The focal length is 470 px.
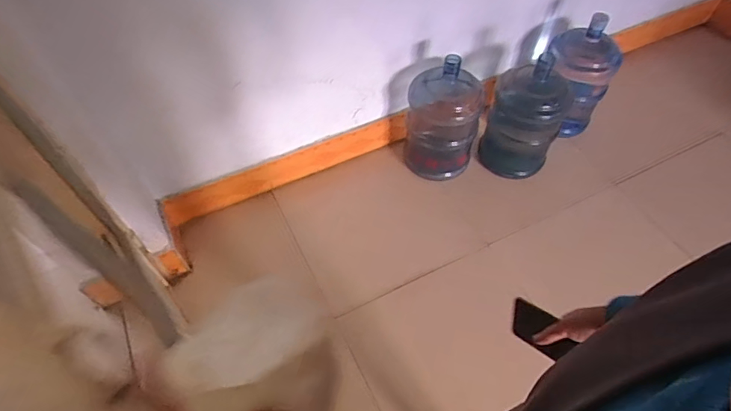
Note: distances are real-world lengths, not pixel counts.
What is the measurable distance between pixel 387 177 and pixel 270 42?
913mm

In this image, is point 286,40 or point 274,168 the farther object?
point 274,168

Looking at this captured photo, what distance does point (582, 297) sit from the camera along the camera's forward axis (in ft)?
5.41

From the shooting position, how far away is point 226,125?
1615 mm

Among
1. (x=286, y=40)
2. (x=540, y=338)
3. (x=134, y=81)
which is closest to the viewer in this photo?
(x=540, y=338)

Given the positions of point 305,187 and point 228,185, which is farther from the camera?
point 305,187

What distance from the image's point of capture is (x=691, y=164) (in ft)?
6.70

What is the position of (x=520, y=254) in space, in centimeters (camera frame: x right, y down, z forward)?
(57.9, 18.3, 174.7)

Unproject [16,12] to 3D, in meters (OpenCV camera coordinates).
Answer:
(-0.765, -0.424, 1.026)

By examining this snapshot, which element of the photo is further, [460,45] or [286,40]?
[460,45]

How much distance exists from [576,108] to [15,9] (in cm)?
192.4

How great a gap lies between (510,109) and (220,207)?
117.0 cm

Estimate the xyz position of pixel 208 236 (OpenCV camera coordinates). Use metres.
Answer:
(-0.619, 0.123, 1.850)

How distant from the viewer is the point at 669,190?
6.305 ft

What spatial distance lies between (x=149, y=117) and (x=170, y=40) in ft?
0.86

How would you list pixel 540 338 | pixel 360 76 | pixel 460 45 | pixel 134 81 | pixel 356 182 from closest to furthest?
1. pixel 540 338
2. pixel 134 81
3. pixel 360 76
4. pixel 460 45
5. pixel 356 182

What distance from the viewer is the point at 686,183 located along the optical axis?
76.56 inches

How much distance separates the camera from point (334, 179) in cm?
209.8

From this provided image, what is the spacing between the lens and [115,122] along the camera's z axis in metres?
1.39

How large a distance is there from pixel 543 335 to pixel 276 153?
1.30 meters

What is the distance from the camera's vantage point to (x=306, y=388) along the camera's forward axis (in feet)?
0.94

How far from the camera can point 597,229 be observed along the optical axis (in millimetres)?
1814

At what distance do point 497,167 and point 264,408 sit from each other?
1.81m
